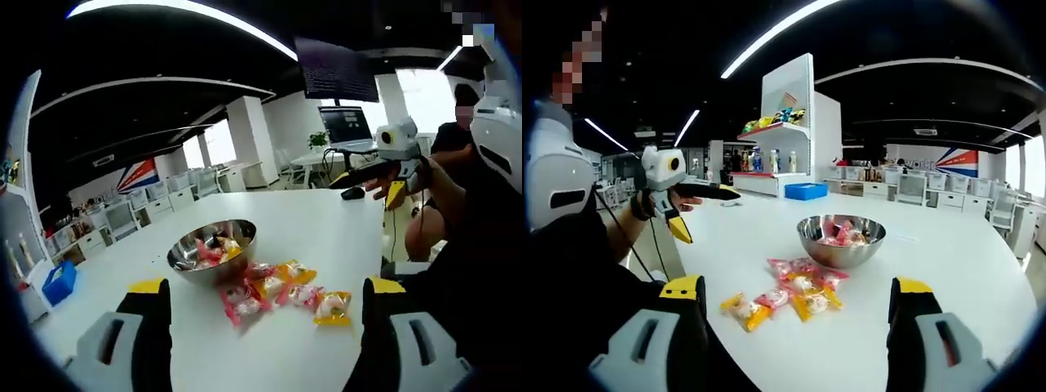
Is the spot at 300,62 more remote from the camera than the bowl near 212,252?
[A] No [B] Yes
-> [B]
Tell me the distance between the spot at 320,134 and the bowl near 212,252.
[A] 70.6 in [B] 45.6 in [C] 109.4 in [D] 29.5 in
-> [C]
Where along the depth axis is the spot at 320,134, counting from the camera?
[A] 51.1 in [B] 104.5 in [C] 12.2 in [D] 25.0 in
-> [B]
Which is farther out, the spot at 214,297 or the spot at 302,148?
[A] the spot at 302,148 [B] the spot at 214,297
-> [A]
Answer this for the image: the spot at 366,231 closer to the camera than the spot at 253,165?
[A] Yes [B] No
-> [A]
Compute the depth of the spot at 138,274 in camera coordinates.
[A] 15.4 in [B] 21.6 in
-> [A]
